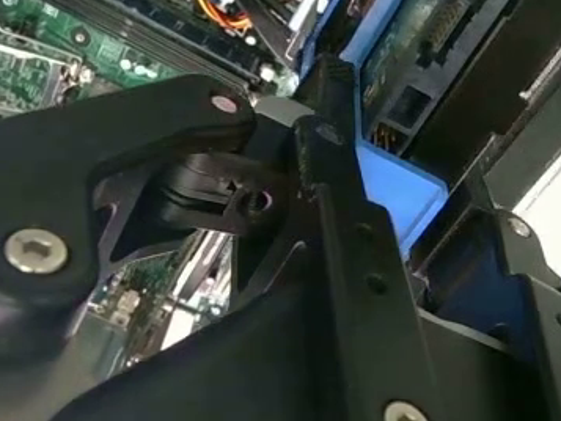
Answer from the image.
Does pixel (66, 35) appear closer to the camera than pixel (324, 126) in this picture? (Y/N) N
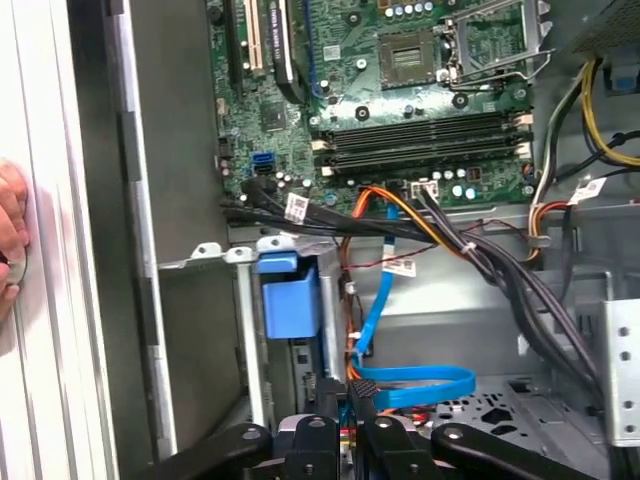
Does pixel (134, 354) appear closer to the camera than pixel (449, 243) in this picture? (Y/N) Y
